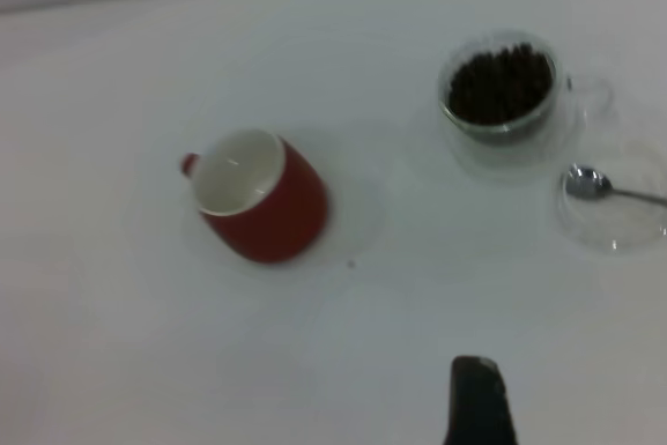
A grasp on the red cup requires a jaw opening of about 96 mm.
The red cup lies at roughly 530 mm from the camera.
